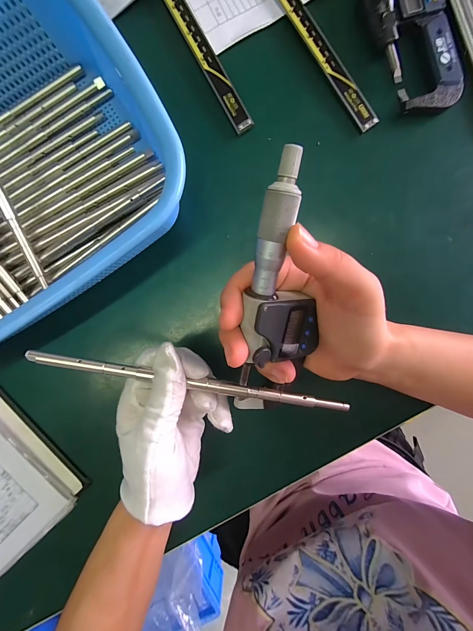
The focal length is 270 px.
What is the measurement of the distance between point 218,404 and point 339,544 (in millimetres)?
156

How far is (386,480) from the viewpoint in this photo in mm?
322

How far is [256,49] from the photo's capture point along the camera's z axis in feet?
0.787

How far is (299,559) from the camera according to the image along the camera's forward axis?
0.748 feet

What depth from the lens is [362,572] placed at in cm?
20.0

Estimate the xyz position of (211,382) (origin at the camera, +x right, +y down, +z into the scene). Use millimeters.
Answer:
(-17, 45, 184)

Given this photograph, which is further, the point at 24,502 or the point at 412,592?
the point at 24,502

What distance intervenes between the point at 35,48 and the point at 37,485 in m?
0.369

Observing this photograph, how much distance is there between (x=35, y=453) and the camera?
254 millimetres

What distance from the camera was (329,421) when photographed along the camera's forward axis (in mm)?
271

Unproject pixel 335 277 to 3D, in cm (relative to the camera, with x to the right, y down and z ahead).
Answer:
(5.1, -2.0, 14.1)

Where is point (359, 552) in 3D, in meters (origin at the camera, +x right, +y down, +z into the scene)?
(0.093, 0.180, 0.208)

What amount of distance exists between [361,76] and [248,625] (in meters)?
0.453

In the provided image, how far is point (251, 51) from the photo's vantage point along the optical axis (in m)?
0.240

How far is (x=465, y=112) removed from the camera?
0.229 m

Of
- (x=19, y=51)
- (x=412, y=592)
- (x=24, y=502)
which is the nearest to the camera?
(x=412, y=592)

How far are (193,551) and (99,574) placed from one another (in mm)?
600

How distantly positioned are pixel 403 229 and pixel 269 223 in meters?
0.167

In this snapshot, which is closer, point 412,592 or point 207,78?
point 412,592

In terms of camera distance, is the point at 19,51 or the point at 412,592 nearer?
the point at 412,592

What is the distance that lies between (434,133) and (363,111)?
0.204 feet

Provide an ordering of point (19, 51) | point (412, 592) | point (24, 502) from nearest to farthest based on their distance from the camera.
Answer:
point (412, 592) < point (19, 51) < point (24, 502)

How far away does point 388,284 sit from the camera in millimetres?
247
